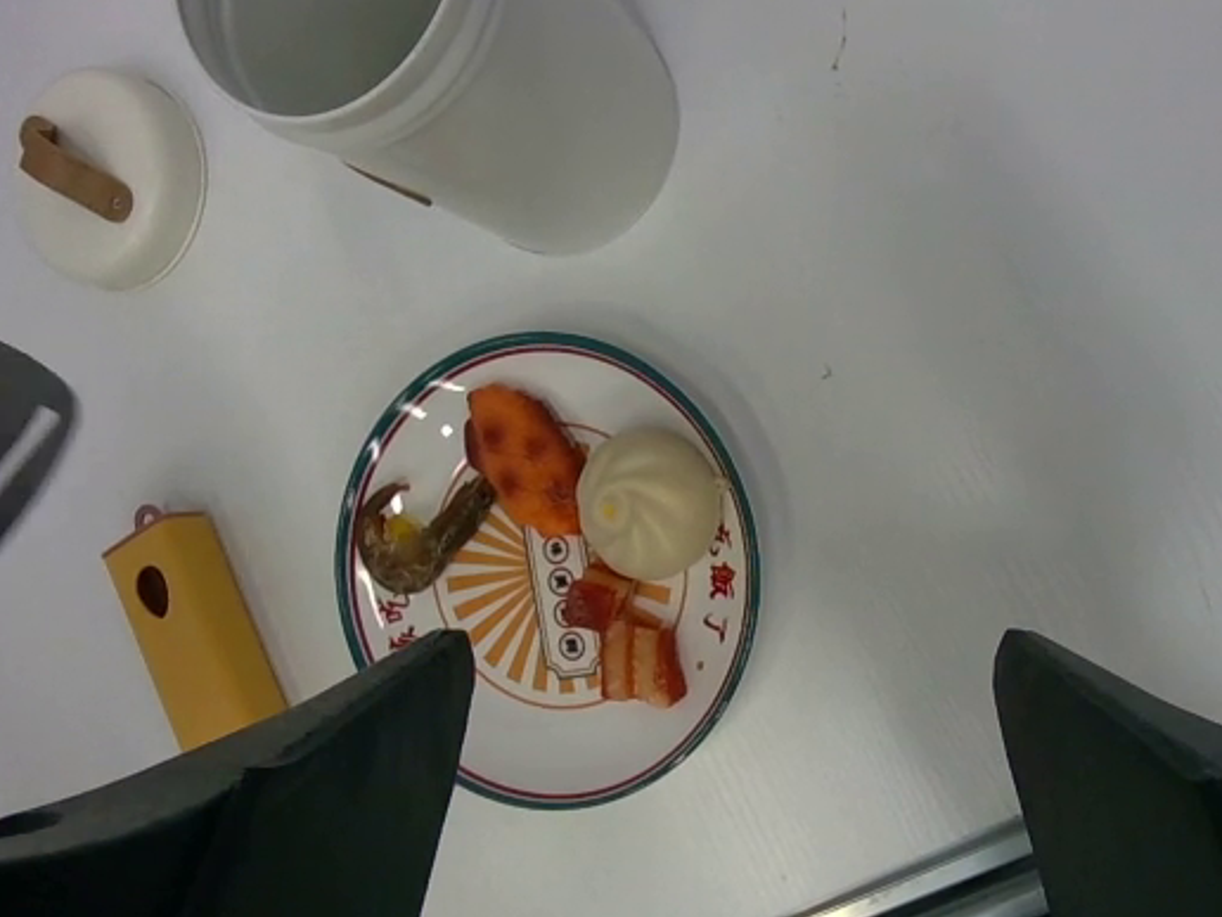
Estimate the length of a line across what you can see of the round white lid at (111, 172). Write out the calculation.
Real span: about 10.5 cm
Edges: (100, 288), (121, 74)
Apparent span = sqrt((121 - 100)^2 + (288 - 74)^2) = 215 px
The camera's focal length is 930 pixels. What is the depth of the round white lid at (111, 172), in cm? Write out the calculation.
Distance from the camera = focal length * real span / apparent span = 930 * 10.5 / 215 = 45.4 cm
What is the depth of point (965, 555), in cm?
35.8
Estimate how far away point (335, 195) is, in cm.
43.9
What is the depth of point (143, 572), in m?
0.447
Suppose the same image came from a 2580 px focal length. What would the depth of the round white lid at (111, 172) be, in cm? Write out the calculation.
Distance from the camera = focal length * real span / apparent span = 2580 * 10.5 / 215 = 126.0 cm
